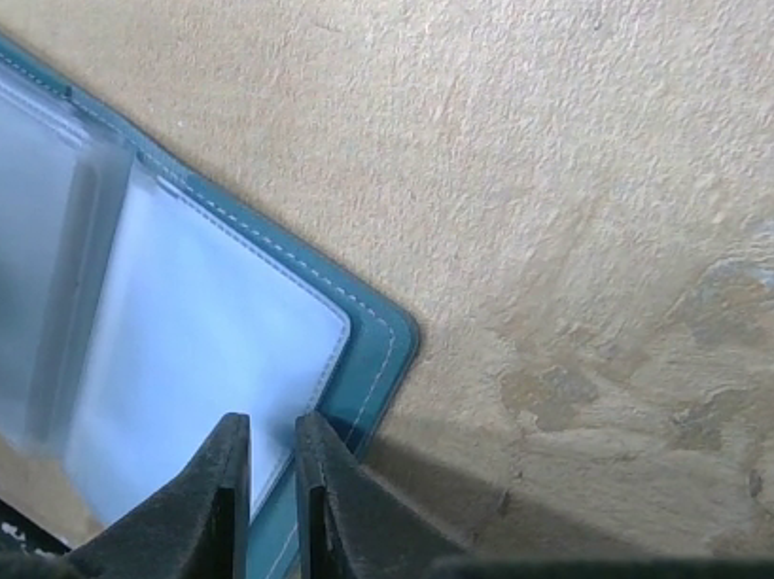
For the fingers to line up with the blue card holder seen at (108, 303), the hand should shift 3.9 cm to the left.
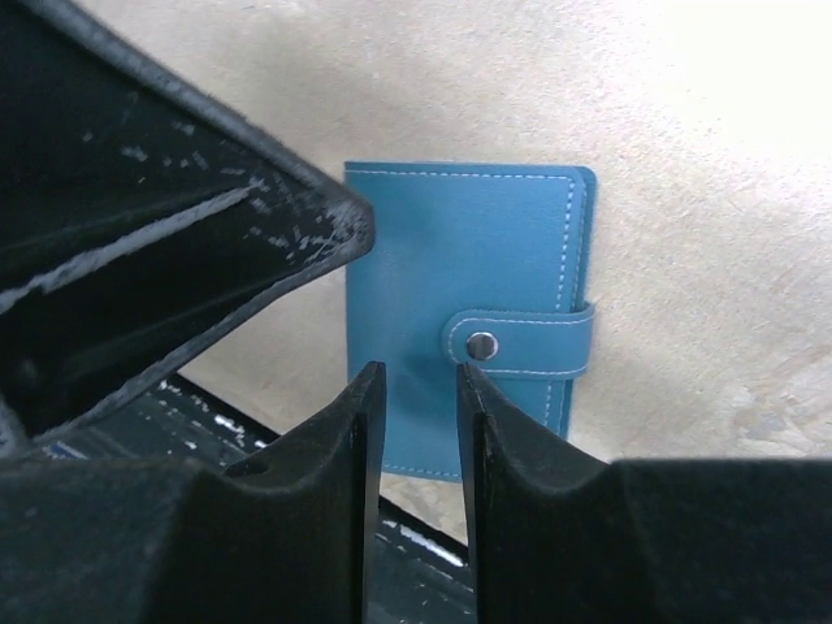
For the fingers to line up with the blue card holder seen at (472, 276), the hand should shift 1.5 cm to the right.
